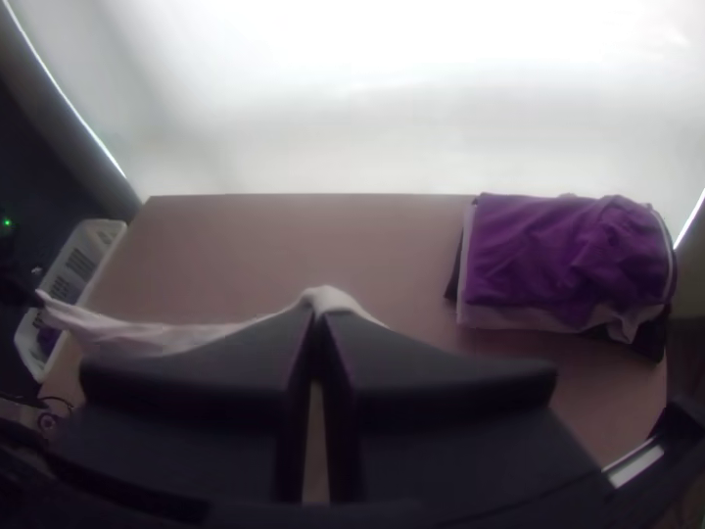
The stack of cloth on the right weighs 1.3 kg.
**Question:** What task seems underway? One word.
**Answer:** Folding

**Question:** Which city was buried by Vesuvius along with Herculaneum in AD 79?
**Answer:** Pompeii

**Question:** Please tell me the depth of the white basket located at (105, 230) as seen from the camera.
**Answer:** approx. 86.0 centimeters

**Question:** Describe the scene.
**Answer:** A dark gripper is seen over a pinkish-brown table, with pale fabric at its tips stretching off to the left. A stack of folded cloth with a purple piece on top sits at the right of the table. A white plastic basket stands at the left, and a bright white surface fills the background.

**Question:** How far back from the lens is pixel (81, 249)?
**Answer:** approx. 95.2 centimeters

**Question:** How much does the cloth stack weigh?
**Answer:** 1.3 kg

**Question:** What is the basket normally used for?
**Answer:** It is normally used for holding or carrying things such as laundry.

